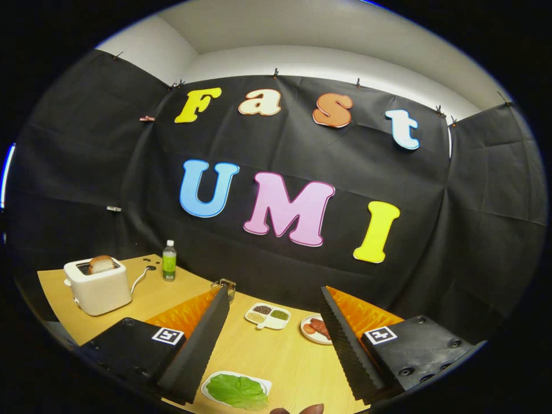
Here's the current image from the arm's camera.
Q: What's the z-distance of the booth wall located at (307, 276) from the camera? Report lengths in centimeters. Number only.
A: 77.1
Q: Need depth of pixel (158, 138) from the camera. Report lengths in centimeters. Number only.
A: 99.7
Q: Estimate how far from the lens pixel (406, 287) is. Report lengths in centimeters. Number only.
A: 68.8
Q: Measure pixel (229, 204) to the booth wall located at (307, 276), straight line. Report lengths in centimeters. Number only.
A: 51.7
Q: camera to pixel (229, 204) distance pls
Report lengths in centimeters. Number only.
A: 85.8
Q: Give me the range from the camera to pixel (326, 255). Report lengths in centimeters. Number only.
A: 76.3
